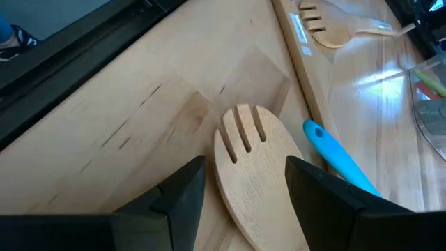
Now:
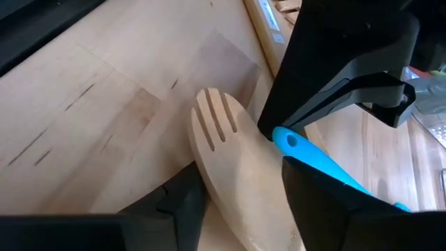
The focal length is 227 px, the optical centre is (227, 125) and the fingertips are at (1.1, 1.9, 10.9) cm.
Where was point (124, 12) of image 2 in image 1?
[184, 24]
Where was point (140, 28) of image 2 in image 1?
[195, 38]
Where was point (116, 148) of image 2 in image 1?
[178, 140]
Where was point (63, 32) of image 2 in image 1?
[138, 39]
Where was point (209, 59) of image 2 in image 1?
[249, 69]
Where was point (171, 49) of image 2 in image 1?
[220, 58]
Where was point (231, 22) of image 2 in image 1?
[266, 37]
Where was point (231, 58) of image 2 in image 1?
[266, 70]
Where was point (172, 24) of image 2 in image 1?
[220, 37]
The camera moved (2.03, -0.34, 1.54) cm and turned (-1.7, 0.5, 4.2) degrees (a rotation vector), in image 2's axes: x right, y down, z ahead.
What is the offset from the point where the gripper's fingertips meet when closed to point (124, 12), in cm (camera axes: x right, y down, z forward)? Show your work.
Match in image 1: (184, 24)
Lens distortion: small
Without the rotation = (184, 24) rotated by (1.7, -0.5, -4.2) degrees = (174, 19)
Disparity in x = 174 - 124 = 50 px
Pixels from centre = 174 - 227 = -53 px
Depth = (focal length × move right - pixels from centre × move ahead) / disparity = (227 × 2.03 - (-53) × 1.54) / 50 = (460.81 - (-81.62)) / 50 = 542.43 / 50 = 10.8 cm
Right of the camera = (x - centre x) × depth / focal length = (124 - 227) × 10.8 / 227 = -4.9 cm
Down from the camera = (y - centre y) × depth / focal length = (12 - 125) × 10.8 / 227 = -5.4 cm
Offset = (right, down, depth) - fingertips = (-4.9, -5.4, 10.8) - (1.1, 1.9, 10.9) = (-6.0, -7.3, -0.1) cm
If I closed now, would that point be between the fingertips? no
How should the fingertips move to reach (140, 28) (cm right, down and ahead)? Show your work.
Match in image 1: (195, 38)
Lens distortion: small
Without the rotation = (195, 38) rotated by (1.7, -0.5, -4.2) degrees = (186, 33)
Disparity in x = 186 - 140 = 46 px
Pixels from centre = 186 - 227 = -41 px
Depth = (focal length × move right - pixels from centre × move ahead) / disparity = (227 × 2.03 - (-41) × 1.54) / 46 = (460.81 - (-63.14)) / 46 = 523.95 / 46 = 11.4 cm
Right of the camera = (x - centre x) × depth / focal length = (140 - 227) × 11.4 / 227 = -4.4 cm
Down from the camera = (y - centre y) × depth / focal length = (28 - 125) × 11.4 / 227 = -4.9 cm
Offset = (right, down, depth) - fingertips = (-4.4, -4.9, 11.4) - (1.1, 1.9, 10.9) = (-5.5, -6.8, 0.5) cm
If I closed now, would that point be between the fingertips? no
